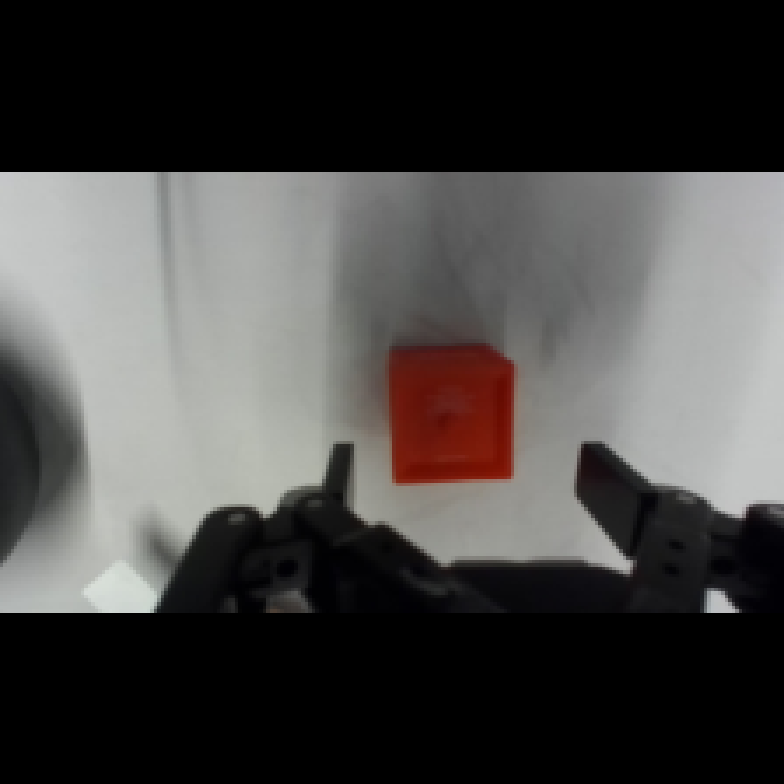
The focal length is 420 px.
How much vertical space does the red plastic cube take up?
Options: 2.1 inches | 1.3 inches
2.1 inches
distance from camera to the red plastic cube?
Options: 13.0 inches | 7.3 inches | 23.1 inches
7.3 inches
